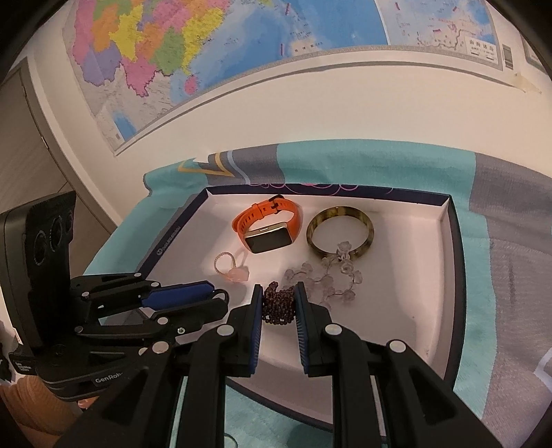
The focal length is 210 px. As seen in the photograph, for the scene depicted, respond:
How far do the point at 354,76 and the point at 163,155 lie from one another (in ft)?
1.405

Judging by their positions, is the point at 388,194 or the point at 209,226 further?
the point at 209,226

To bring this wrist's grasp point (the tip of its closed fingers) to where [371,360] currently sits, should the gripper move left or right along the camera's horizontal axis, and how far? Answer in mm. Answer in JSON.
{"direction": "right", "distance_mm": 34}

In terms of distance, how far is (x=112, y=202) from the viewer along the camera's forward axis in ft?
3.186

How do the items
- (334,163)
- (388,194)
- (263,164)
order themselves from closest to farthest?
(388,194) < (334,163) < (263,164)

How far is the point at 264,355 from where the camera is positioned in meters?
0.140

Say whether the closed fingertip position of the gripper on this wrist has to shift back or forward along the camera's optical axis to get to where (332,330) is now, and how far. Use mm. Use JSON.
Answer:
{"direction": "back", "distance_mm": 52}

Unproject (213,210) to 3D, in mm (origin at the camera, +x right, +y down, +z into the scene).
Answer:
(-91, -39, 289)

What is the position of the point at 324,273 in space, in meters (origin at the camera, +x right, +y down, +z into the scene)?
(0.038, 0.029, 0.166)

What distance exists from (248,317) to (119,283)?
130 millimetres

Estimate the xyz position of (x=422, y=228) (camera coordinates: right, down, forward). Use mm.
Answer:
(132, -9, 160)

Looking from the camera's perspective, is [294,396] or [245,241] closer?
[294,396]

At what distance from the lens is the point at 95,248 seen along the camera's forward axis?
100.6 cm

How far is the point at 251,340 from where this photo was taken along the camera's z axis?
76mm

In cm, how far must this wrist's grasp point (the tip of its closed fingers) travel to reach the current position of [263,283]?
5.5

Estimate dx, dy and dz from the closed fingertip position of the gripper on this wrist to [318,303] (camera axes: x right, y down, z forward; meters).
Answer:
(0.030, 0.012, 0.023)

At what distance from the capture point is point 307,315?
0.296 ft

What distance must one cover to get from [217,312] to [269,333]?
0.043 m

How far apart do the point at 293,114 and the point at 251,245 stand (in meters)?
0.174

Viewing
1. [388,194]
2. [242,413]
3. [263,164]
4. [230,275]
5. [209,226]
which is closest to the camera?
[242,413]

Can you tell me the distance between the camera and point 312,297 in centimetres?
15.6

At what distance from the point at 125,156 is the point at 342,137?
0.633 m

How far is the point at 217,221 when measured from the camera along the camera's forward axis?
10.52 inches

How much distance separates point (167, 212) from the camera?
35.1 centimetres

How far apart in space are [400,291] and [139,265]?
1.072ft

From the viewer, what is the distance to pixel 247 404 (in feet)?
0.383

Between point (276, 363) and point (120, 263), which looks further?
point (120, 263)
